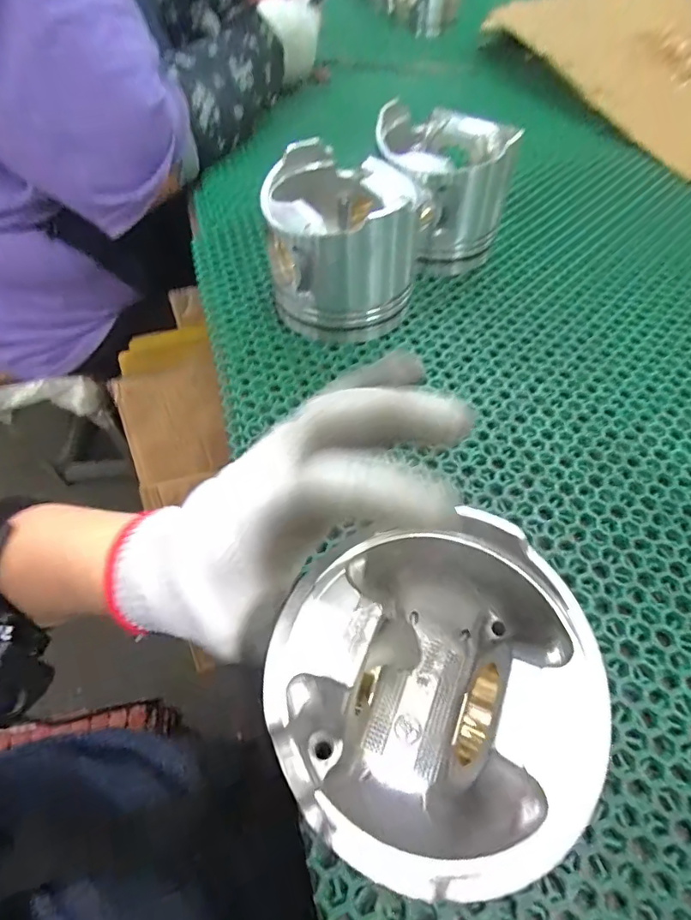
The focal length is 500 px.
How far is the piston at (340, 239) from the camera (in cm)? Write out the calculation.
Opposite edges: (317, 137), (317, 339)
Physical size: about 15.4 cm
Size in the image = 339 - 137 = 202 px
Distance = focal length * physical size / size in the image = 500 * 15.4 / 202 = 38.1 cm
